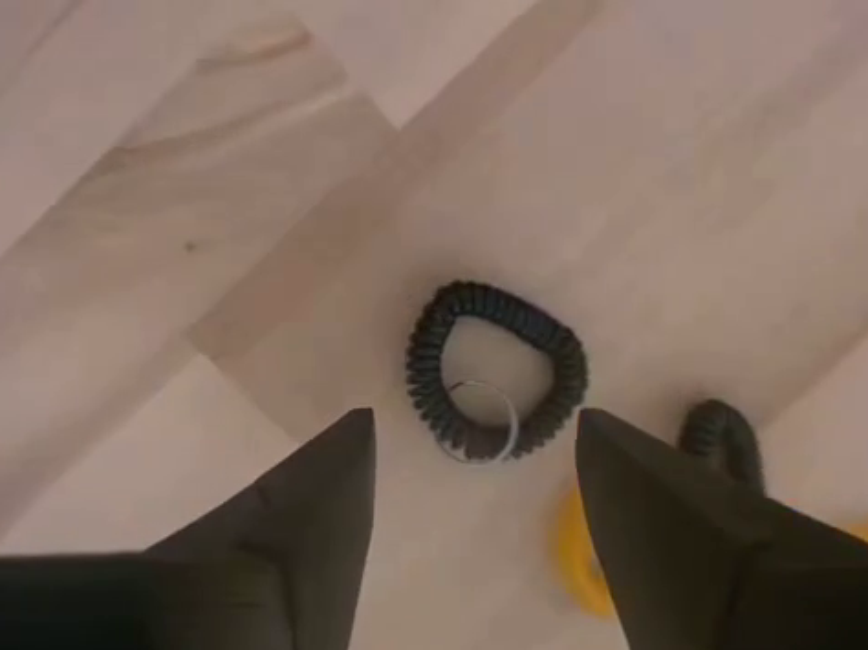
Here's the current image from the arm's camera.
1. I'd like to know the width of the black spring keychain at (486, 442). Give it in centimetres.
Around 5.0 centimetres
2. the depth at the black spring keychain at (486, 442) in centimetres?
Around 16.6 centimetres
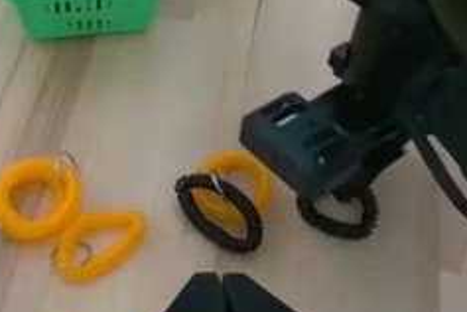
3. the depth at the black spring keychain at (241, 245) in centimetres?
Around 38.8 centimetres
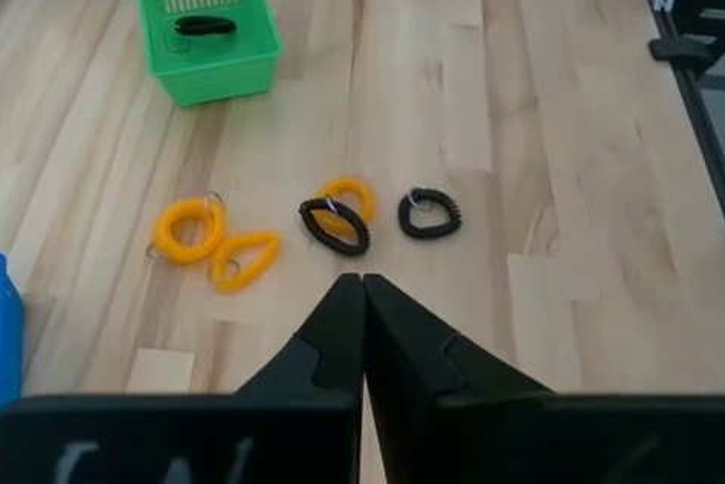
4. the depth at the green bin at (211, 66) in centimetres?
Around 41.8 centimetres
